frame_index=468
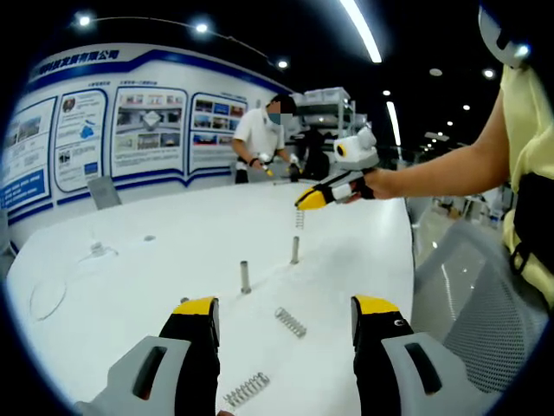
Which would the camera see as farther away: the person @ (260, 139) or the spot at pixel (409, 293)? person @ (260, 139)
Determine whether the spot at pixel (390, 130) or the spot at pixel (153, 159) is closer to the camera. spot at pixel (153, 159)
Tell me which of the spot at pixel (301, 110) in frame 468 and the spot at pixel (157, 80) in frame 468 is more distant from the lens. spot at pixel (301, 110) in frame 468
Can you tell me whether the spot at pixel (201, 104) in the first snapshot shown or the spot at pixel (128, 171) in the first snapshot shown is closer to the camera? spot at pixel (128, 171) in the first snapshot shown
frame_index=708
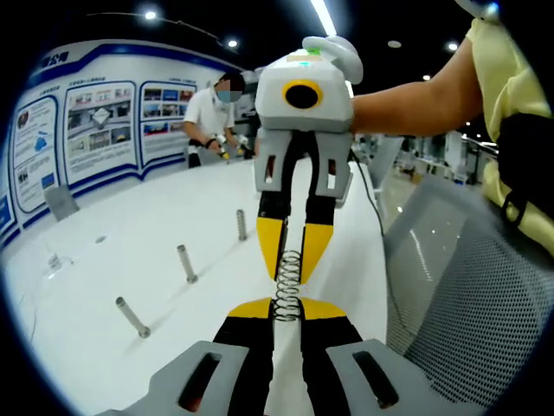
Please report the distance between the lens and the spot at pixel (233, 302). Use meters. 0.20
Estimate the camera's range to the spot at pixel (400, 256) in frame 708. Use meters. 0.28
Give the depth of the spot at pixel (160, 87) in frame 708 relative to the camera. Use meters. 1.55
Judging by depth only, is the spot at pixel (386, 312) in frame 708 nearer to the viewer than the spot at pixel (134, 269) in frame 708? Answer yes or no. yes
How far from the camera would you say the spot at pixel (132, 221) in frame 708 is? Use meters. 0.40
